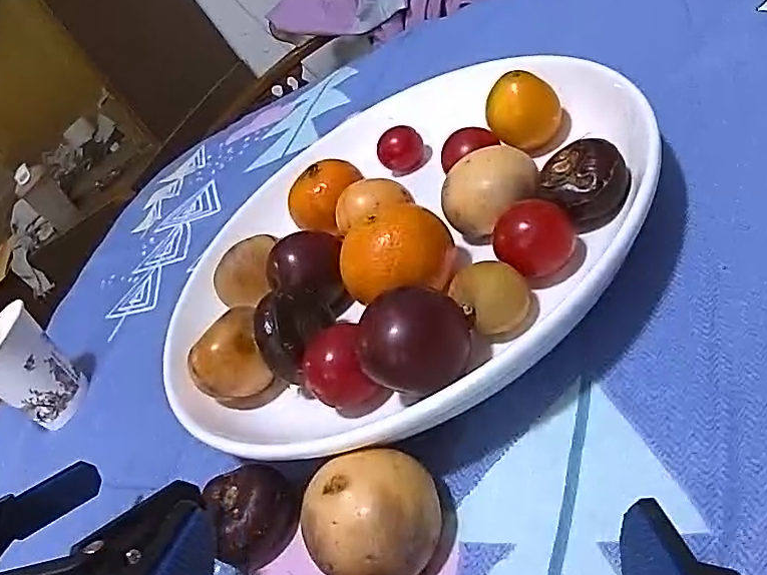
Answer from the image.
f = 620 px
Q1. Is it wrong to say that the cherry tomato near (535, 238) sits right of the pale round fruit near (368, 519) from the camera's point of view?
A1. no

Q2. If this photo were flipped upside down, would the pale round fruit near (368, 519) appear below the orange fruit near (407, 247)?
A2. no

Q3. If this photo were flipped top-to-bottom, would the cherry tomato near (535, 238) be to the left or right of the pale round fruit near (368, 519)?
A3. right

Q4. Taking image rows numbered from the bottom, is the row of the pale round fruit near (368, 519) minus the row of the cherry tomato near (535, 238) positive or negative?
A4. negative

